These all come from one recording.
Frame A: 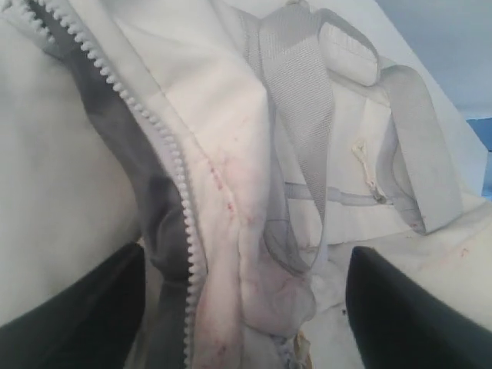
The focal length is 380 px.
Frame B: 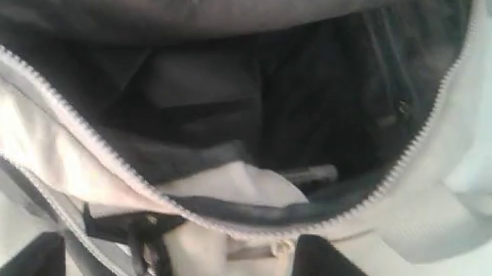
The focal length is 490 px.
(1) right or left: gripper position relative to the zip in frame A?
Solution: Right
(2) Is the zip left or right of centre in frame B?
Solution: Left
